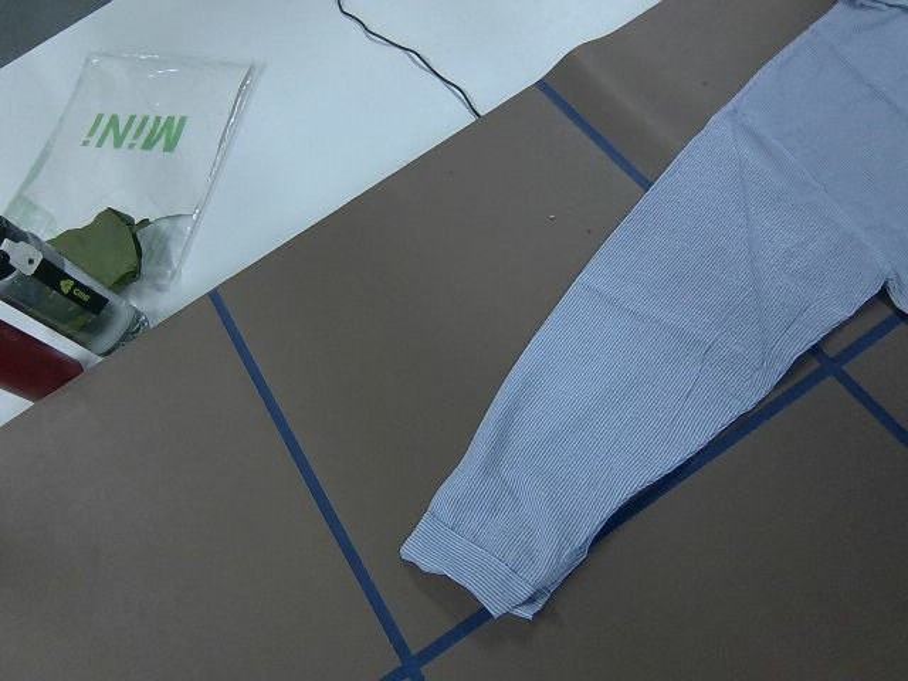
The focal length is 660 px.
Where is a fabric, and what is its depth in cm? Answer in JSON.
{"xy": [771, 227], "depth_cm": 57.9}
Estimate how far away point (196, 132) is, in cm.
89.6
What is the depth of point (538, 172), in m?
0.648
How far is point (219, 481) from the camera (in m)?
0.579
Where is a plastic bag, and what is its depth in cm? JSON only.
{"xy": [136, 145], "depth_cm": 90.6}
